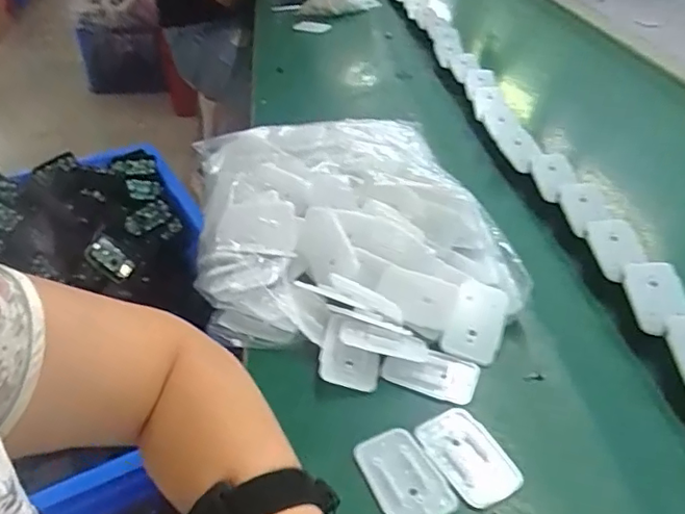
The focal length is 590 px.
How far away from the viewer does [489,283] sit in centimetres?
49.7

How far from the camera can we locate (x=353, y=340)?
0.456 meters

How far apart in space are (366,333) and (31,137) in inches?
85.45

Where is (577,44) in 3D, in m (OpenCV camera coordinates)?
(0.397, -0.360, 1.005)

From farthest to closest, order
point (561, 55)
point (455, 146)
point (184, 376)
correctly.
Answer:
point (561, 55) → point (455, 146) → point (184, 376)

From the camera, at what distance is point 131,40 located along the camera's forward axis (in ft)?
6.905

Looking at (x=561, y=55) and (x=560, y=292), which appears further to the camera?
(x=561, y=55)

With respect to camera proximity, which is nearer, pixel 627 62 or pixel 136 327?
pixel 136 327

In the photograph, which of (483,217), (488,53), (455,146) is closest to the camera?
(483,217)

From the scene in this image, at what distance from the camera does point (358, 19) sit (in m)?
1.136

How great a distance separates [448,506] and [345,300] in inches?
6.93

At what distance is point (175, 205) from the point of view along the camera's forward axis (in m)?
0.847

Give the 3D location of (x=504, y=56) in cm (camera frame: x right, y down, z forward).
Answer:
(28.4, -35.1, 104.1)

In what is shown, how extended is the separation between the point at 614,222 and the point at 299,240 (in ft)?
0.952

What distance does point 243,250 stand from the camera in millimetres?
513

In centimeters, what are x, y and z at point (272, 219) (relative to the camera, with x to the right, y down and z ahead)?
(-6.3, -3.4, 52.8)

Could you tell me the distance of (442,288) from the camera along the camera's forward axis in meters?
0.490

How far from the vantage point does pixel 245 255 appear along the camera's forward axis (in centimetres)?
50.9

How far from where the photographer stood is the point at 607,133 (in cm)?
103.4

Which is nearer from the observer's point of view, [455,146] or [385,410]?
[385,410]

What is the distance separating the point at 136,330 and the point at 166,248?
531 millimetres

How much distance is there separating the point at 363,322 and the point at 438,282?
0.073m

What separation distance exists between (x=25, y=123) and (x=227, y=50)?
1.297 m
